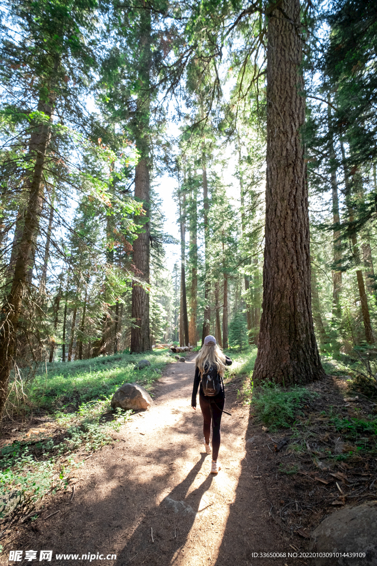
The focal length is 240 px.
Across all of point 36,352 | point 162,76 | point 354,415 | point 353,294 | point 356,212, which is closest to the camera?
point 354,415

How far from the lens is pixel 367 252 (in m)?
7.99

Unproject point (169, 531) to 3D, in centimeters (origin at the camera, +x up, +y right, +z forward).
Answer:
(-283, -21, 269)

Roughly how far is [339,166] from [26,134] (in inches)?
243

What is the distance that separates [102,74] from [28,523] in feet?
26.7

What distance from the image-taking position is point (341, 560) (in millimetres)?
1968

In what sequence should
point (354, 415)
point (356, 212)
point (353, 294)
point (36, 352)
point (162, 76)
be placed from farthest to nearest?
1. point (353, 294)
2. point (162, 76)
3. point (356, 212)
4. point (36, 352)
5. point (354, 415)

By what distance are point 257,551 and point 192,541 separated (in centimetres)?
68

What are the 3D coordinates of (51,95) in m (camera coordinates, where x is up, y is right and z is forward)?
(3.94, -2.89, 4.97)

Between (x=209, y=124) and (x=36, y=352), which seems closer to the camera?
(x=36, y=352)

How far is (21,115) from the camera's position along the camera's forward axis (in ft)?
13.6

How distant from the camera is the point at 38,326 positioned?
4602 millimetres

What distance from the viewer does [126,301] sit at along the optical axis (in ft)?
53.3

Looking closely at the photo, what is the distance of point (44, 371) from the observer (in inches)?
426

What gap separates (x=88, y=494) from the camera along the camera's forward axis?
10.6 feet

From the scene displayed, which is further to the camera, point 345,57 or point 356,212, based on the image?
point 356,212

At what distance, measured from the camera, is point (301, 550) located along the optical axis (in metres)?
2.37

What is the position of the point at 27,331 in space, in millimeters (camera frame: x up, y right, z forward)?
(-891, -2974, 4348)

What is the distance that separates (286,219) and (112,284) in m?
4.48

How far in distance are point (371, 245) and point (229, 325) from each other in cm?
924

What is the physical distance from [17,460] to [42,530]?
185 centimetres

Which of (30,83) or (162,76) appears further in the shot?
(162,76)

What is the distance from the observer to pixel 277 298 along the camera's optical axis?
574cm
